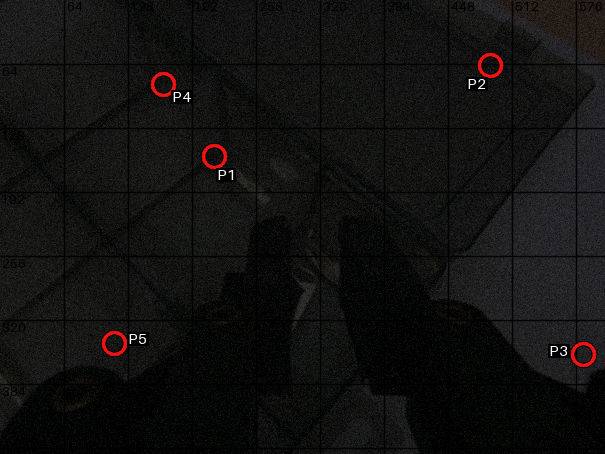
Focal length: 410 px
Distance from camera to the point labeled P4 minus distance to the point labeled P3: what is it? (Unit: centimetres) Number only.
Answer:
3.1
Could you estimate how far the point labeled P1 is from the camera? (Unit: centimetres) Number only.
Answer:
17.3
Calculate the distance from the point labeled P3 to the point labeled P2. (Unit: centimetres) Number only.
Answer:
13.3
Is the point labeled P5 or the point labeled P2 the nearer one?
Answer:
point labeled P5
